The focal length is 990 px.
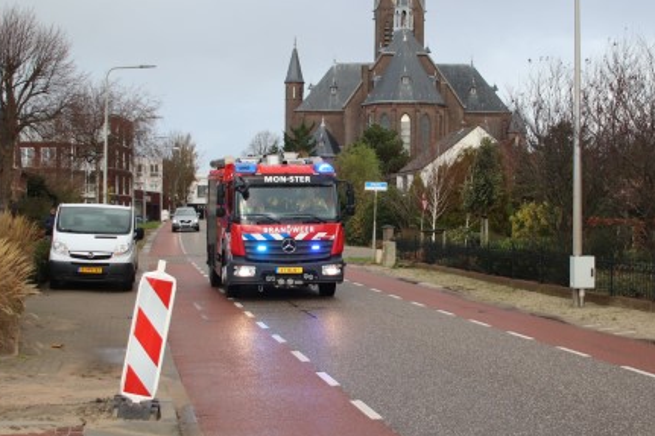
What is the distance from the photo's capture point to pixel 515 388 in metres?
10.6

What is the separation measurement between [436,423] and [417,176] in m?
41.5

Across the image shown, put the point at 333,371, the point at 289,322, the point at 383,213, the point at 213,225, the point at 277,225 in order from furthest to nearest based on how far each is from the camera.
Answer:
the point at 383,213, the point at 213,225, the point at 277,225, the point at 289,322, the point at 333,371

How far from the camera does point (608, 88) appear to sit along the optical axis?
2718 centimetres

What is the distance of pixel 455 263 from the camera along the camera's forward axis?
1288 inches

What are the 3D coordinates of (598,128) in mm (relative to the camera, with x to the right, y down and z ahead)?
(7574, -2510, 27475)

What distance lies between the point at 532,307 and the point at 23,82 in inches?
1231

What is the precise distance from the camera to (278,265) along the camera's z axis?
828 inches

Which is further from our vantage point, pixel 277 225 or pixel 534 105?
pixel 534 105

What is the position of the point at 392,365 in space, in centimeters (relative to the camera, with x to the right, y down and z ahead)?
(82, 185, 1236)

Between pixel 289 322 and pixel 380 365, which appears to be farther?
pixel 289 322

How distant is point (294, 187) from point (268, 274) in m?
1.98

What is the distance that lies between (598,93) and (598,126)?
965 millimetres

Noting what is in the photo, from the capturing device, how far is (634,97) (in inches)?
950

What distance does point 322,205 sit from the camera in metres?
21.5

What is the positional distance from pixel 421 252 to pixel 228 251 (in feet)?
52.4

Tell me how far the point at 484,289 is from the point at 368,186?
10.6m

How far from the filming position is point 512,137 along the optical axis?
34.8 meters

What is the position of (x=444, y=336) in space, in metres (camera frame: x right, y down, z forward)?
(1.85, 1.87, 15.53)

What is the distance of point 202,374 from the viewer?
11.8 meters

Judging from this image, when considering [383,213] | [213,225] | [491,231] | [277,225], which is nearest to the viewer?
[277,225]

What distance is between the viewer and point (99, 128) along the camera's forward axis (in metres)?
55.4

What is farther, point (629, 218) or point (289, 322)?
point (629, 218)
